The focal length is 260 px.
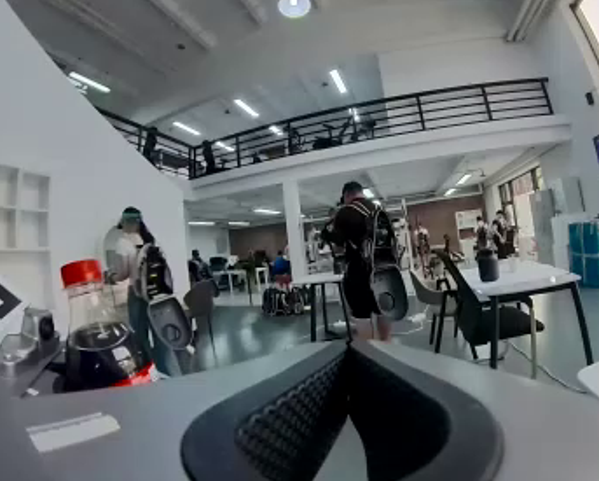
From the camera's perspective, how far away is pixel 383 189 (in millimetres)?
5645

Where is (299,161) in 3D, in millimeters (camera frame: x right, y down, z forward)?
(-25, -1509, 4973)

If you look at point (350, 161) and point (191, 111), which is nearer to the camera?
point (350, 161)

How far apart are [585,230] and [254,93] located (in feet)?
21.09

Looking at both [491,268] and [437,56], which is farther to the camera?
[437,56]

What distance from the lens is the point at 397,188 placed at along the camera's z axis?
5.55 metres

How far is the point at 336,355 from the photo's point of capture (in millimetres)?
97

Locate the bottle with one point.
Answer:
(98, 340)

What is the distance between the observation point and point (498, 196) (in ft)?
16.26

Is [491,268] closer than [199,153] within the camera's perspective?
Yes

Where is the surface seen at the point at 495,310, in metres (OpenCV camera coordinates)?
(1.025, 0.403, 1.165)

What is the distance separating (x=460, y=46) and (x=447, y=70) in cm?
60.6

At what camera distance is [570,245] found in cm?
245.2

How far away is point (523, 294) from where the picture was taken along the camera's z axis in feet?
3.75

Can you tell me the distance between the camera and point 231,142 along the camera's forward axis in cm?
602.7

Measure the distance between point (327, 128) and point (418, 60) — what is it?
2218mm

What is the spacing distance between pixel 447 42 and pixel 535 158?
2.94 metres

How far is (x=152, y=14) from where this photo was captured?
3488 millimetres
